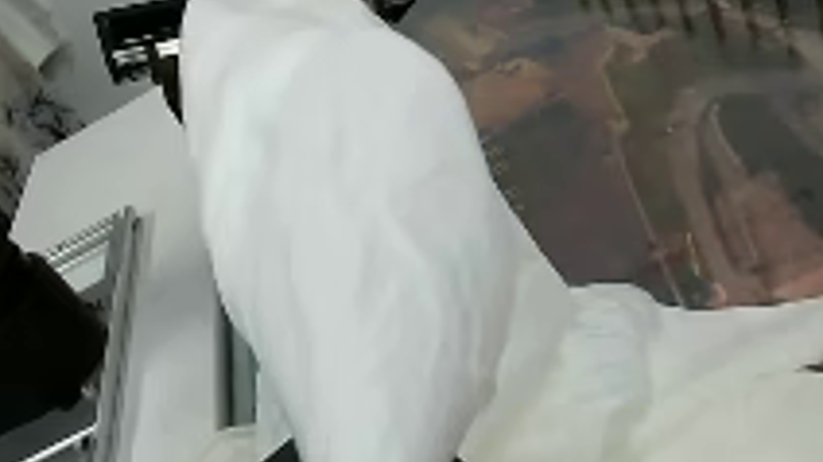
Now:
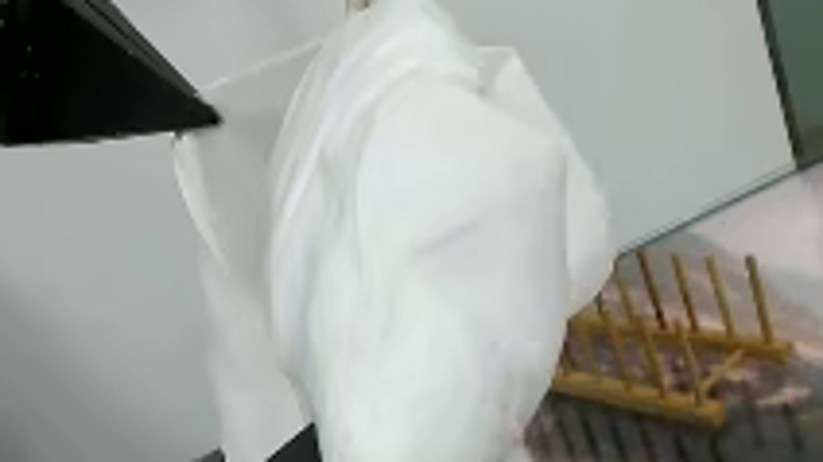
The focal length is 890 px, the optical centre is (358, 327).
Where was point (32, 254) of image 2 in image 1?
out of view
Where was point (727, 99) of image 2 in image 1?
out of view
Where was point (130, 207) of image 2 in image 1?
out of view
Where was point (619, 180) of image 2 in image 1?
out of view
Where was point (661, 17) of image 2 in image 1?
out of view
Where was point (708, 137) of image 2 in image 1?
out of view
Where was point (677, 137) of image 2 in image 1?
out of view
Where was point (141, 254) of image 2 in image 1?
out of view
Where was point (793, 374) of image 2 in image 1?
out of view
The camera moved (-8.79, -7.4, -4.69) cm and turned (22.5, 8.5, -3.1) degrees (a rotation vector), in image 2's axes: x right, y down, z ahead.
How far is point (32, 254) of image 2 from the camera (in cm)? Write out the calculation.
Same point in image 1: out of view, so can't triangulate
Depth: about 102.9 cm
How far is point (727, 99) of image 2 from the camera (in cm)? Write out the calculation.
Same point in image 1: out of view, so can't triangulate
Depth: about 123.1 cm
